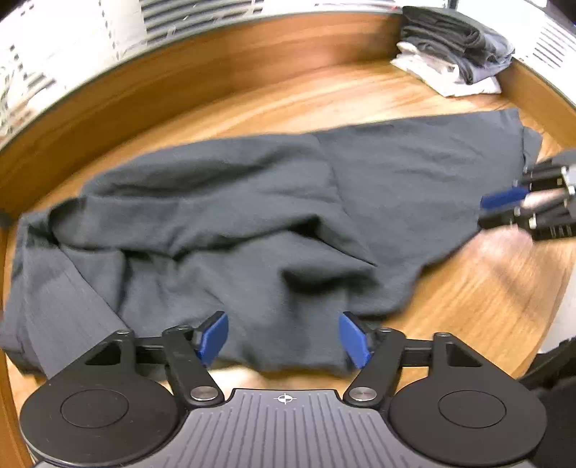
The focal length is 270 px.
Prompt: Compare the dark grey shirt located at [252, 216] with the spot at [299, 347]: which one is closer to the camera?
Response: the spot at [299, 347]

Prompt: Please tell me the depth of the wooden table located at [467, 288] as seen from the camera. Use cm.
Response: 21.9 centimeters

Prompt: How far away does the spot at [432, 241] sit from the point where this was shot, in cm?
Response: 24.6 centimeters

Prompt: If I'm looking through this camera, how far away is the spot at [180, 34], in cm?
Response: 29.4 centimeters

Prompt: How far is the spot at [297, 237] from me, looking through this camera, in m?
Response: 0.210 meters

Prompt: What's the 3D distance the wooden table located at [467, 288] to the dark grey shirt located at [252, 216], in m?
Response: 0.218 meters

